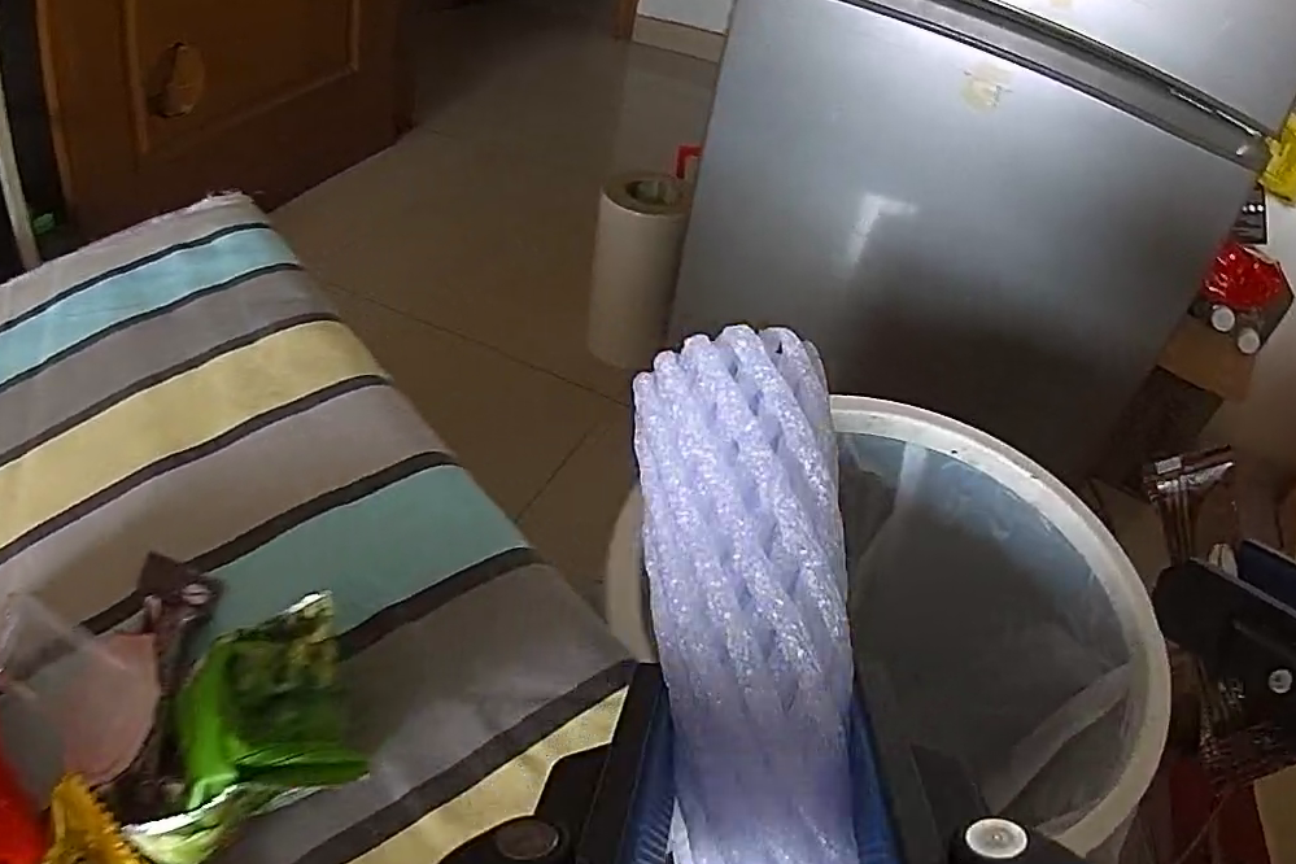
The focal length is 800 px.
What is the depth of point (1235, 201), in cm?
55.8
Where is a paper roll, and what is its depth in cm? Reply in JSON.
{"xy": [633, 258], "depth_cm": 98.0}
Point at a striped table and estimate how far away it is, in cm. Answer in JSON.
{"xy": [125, 378], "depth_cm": 24.3}
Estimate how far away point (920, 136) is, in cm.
62.9
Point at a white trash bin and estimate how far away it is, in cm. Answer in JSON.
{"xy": [1111, 596], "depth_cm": 35.0}
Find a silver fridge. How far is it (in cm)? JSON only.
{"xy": [1034, 26], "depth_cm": 54.3}
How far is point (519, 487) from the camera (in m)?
0.919
